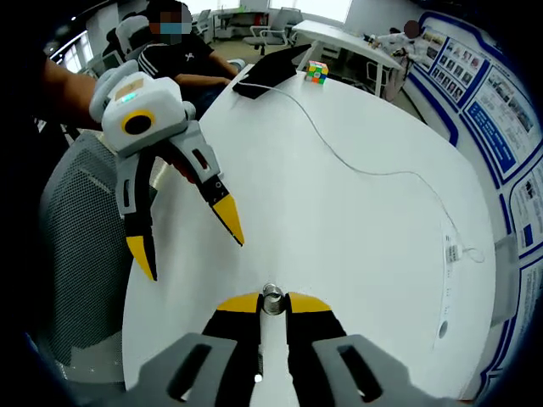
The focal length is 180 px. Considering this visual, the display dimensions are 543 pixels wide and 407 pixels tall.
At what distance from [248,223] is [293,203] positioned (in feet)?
0.23

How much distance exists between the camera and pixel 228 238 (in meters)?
0.22

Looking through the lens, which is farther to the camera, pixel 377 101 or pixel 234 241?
pixel 377 101

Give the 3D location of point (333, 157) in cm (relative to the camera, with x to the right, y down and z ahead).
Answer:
(10.4, -9.3, 29.8)

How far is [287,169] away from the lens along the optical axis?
0.906 ft

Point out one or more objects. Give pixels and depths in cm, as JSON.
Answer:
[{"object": "spring", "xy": [271, 298], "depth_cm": 10.9}, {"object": "colour cube", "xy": [317, 71], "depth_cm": 38.5}]

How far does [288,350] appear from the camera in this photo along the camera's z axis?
17.3 cm

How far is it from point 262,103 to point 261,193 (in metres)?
0.23

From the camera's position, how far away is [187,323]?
173 millimetres

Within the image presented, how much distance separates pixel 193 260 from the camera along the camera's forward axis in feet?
0.68

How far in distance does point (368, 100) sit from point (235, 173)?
0.47 meters

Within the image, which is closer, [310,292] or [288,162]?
[310,292]

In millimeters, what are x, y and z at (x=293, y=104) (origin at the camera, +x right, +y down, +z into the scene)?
(42, -237, 353)

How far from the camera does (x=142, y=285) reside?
0.600 feet

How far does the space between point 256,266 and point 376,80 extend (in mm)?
2037

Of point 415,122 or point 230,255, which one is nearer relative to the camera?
point 230,255

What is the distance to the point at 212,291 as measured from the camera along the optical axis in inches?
7.69

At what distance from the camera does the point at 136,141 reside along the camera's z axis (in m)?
0.11
